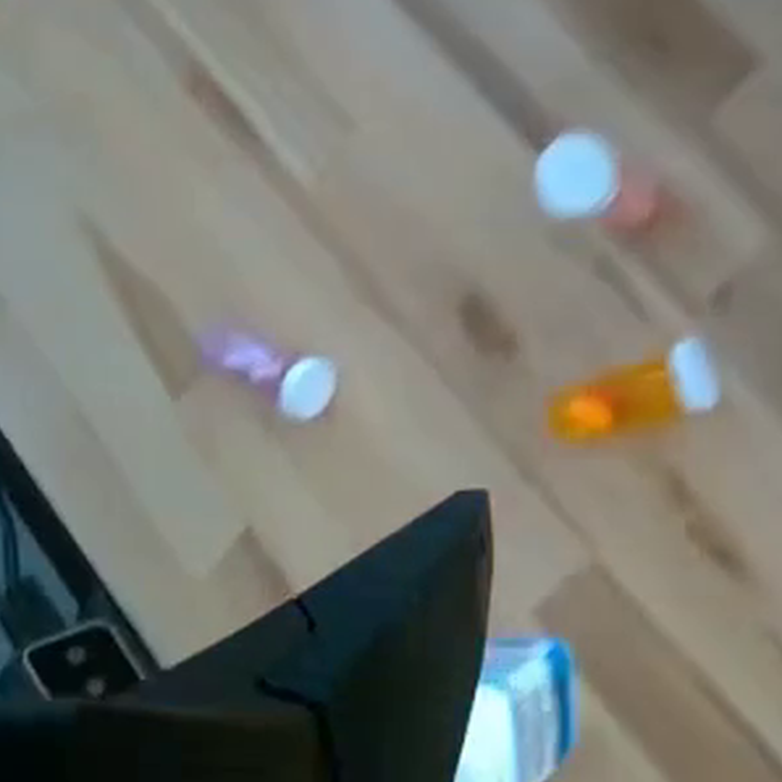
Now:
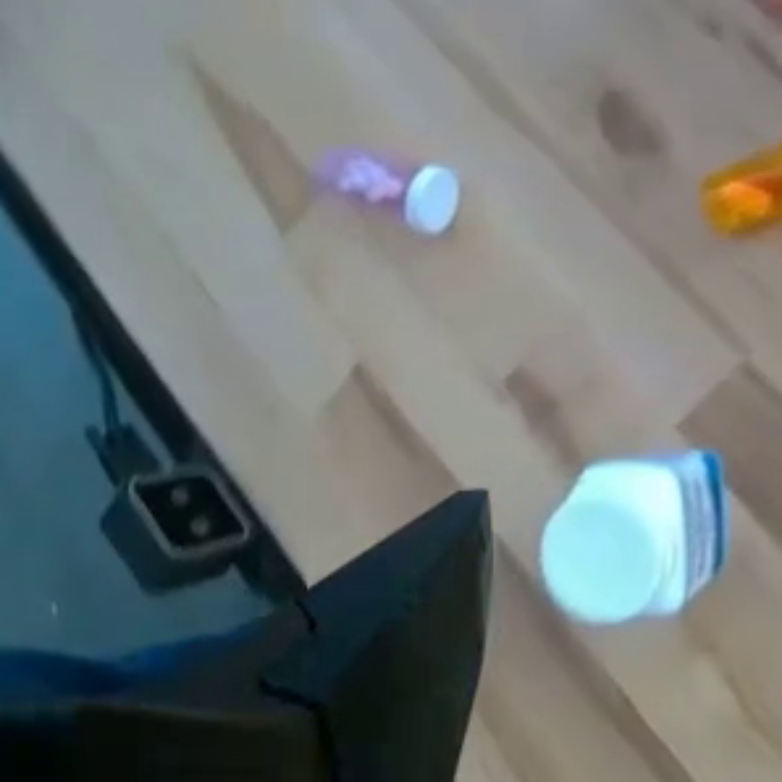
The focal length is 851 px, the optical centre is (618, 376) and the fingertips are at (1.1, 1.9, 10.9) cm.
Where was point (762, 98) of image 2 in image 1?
[607, 313]
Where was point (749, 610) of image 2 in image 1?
out of view
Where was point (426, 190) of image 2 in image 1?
[301, 378]
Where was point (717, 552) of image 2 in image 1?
[561, 745]
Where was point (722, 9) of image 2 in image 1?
[573, 228]
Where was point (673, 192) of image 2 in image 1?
[526, 394]
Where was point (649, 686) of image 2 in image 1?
out of view
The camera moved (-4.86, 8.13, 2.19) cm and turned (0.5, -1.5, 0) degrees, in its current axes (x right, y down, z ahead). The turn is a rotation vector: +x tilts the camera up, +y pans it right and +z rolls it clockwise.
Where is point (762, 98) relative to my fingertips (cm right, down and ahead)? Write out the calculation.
Match in image 1: (607, 313)
Lens distortion: small
Without the rotation = (607, 313) rotated by (-0.5, 1.5, 0) degrees = (629, 320)
Disparity in y = 320 - 98 = 222 px
Pixels from centre = 320 - 376 = -56 px
Depth = (focal length * move down - pixels from centre * move ahead) / disparity = (851 * 8.13 - (-56) * 2.19) / 222 = (6918.63 - (-122.64)) / 222 = 7041.27 / 222 = 31.7 cm
Right of the camera = (x - centre x) * depth / focal length = (762 - 618) * 31.7 / 851 = 5.4 cm
Down from the camera = (y - centre y) * depth / focal length = (98 - 376) * 31.7 / 851 = -10.4 cm
From the fingertips = (right, down, depth) - fingertips = (5.4, -10.4, 31.7) - (1.1, 1.9, 10.9) = (4.3, -12.3, 20.8) cm
Is that point where the fingertips would close? no
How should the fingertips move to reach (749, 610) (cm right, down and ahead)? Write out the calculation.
Match in image 1: out of view, so can't triangulate
Depth by eye: about 32.0 cm
Right of the camera = (x - centre x) * depth / focal length = (749 - 618) * 32.0 / 851 = 4.9 cm
Down from the camera = (y - centre y) * depth / focal length = (610 - 376) * 32.0 / 851 = 8.8 cm
From the fingertips = (right, down, depth) - fingertips = (4.9, 8.8, 32.0) - (1.1, 1.9, 10.9) = (3.8, 6.9, 21.1) cm
Is that point where the fingertips would close? no
